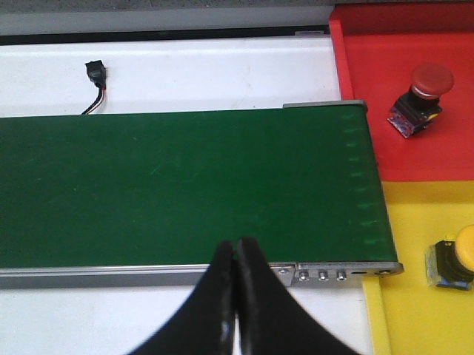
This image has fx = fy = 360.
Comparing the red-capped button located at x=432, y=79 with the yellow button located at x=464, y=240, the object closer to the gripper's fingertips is the yellow button.
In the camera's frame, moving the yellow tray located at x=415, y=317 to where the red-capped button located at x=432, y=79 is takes 1.2 inches right, 8.3 inches up and 1.2 inches forward.
